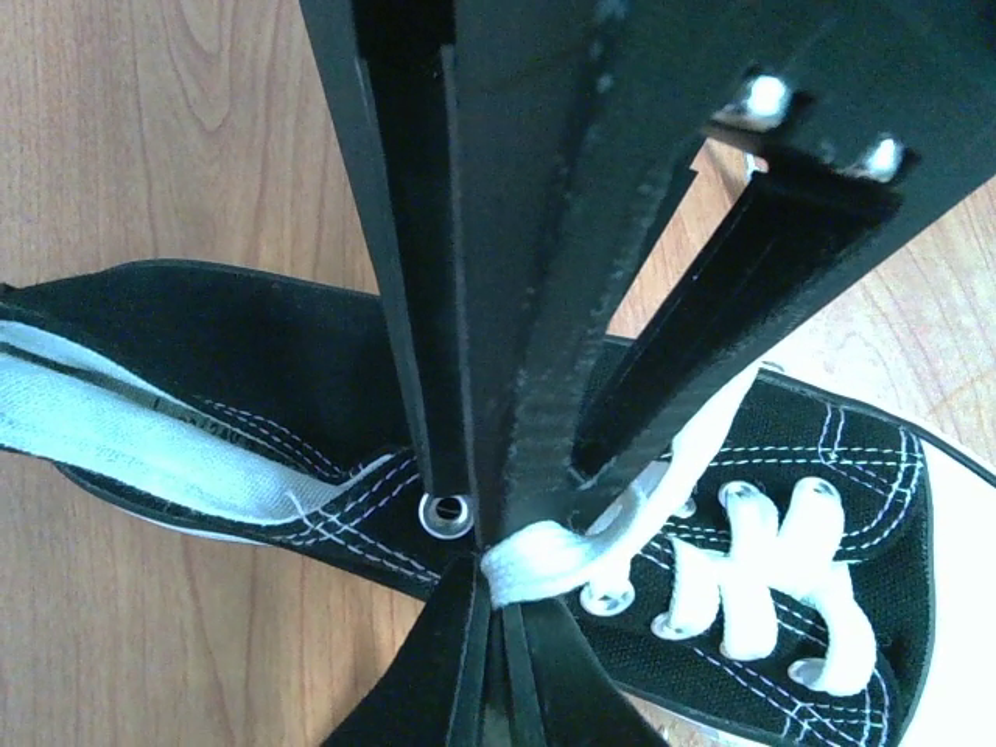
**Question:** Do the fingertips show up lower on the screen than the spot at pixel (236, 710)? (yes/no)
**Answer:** no

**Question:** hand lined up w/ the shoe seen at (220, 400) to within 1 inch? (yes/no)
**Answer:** no

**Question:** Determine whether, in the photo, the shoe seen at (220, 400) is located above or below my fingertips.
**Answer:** above

